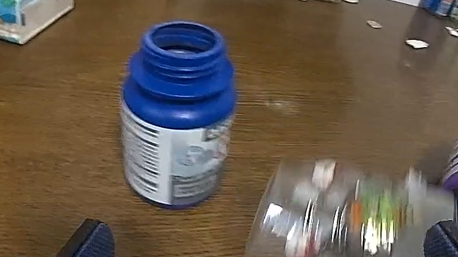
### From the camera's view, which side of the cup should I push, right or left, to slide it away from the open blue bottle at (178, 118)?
Left

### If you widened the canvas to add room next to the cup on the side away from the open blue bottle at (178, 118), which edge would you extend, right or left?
Right

